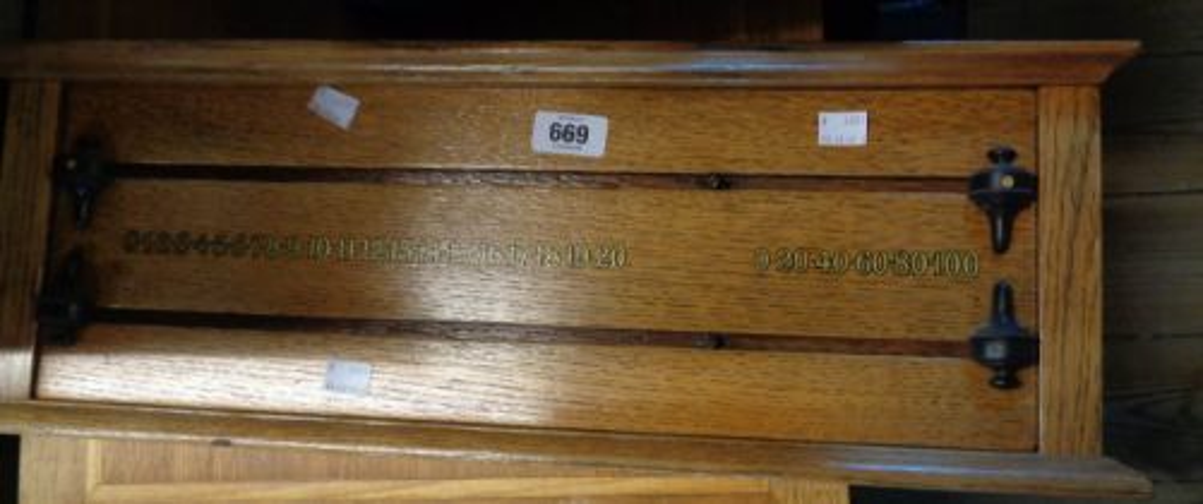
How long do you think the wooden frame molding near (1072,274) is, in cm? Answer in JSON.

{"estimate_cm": 23.2}

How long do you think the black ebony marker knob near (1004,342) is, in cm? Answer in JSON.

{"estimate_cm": 6.7}

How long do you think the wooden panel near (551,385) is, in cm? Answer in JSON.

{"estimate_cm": 65.2}

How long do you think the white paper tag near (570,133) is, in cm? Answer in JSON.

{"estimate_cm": 4.8}

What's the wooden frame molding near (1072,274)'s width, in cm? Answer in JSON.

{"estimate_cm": 4.0}

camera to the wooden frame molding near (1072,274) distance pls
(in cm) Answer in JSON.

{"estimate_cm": 94.9}

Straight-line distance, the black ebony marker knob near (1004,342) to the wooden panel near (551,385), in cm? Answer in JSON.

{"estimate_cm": 29.3}

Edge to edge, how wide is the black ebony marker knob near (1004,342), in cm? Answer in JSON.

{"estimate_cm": 4.2}

